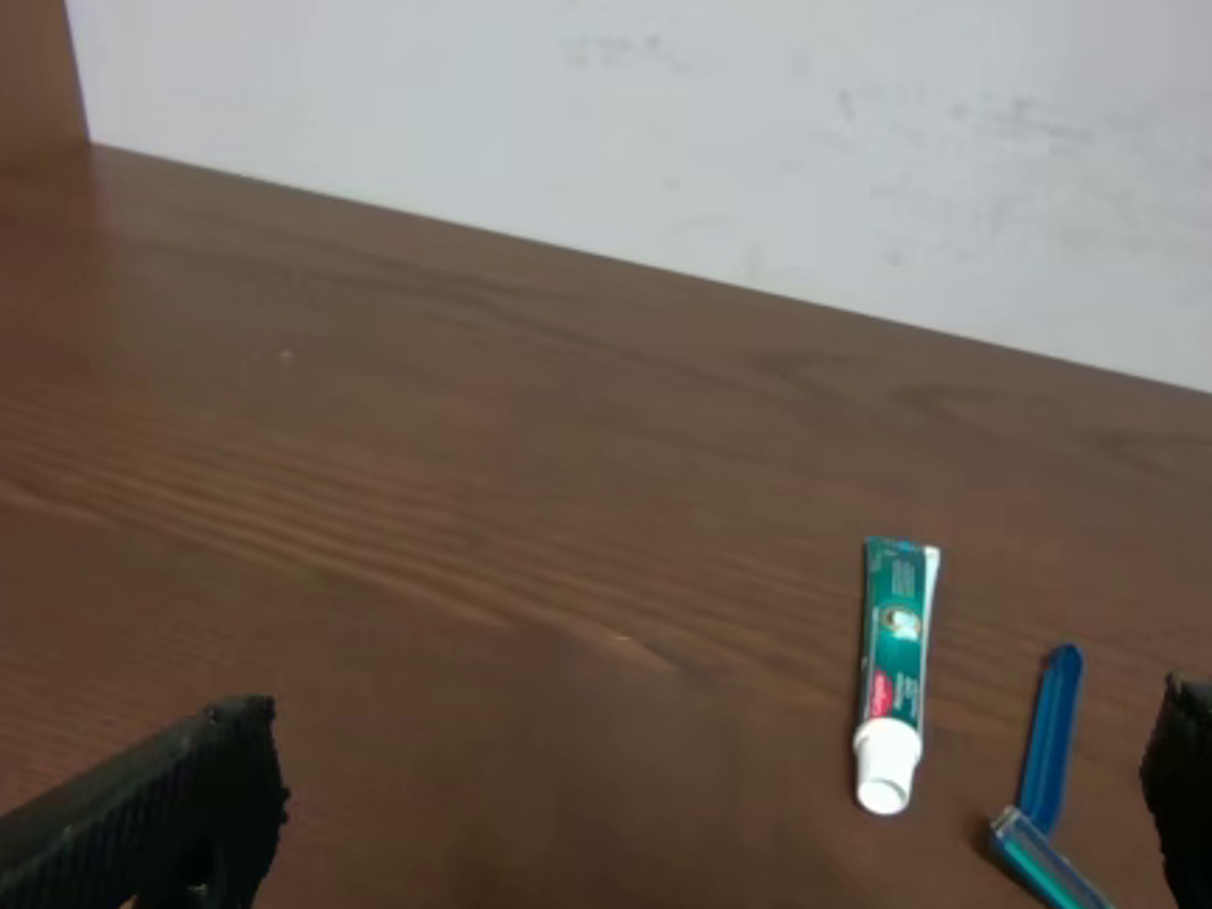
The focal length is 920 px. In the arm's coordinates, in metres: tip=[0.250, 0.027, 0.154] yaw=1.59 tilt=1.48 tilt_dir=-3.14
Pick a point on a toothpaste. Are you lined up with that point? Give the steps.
Toothpaste: pixel (899, 562)
Where the gripper would land if lowered straight down: below the picture
Error right in the picture ≈ 0.112 m
Error up in the picture ≈ 0.224 m
Picture right, in the arm's axes = (cos(yaw), sin(yaw)) = (cos(1.59), sin(1.59)) = (-0.019, 1.000)
Picture up, in the arm's axes = (-sin(yaw), cos(yaw)) = (-1.000, -0.019)
Move = error right × picture right + error up × picture up = 0.112 × (-0.019, 1.000) + 0.224 × (-1.000, -0.019) = (-0.226, 0.108) m
Target = tip + move = (0.250, 0.027) + (-0.226, 0.108) = (0.024, 0.135) m
Length of the move = √((-0.226)² + 0.108²) = 0.250 m
Lined up (within 0.02 m)? 0.250 ≥ 0.02, so no
